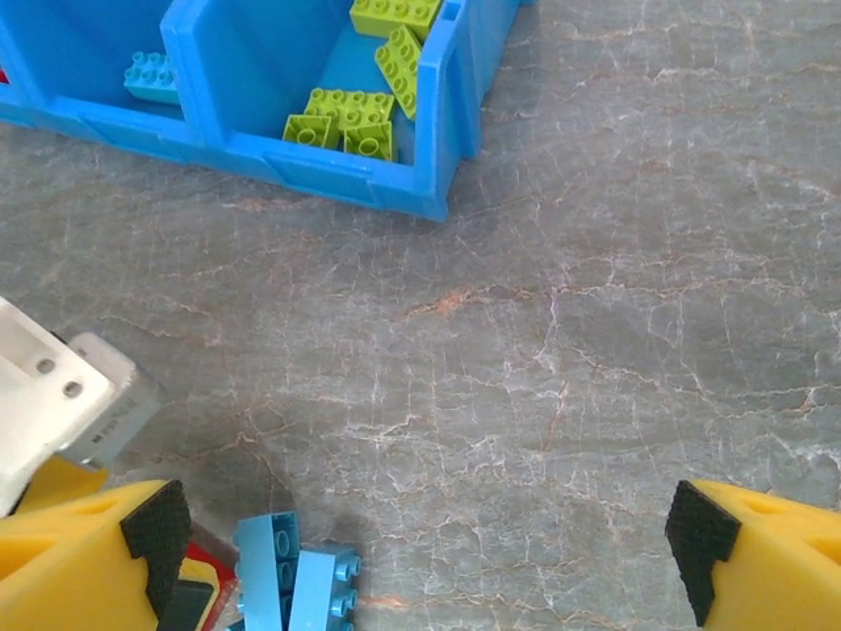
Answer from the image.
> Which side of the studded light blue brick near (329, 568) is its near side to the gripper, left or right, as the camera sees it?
Right.
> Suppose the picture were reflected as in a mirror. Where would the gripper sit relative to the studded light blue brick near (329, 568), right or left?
Left.
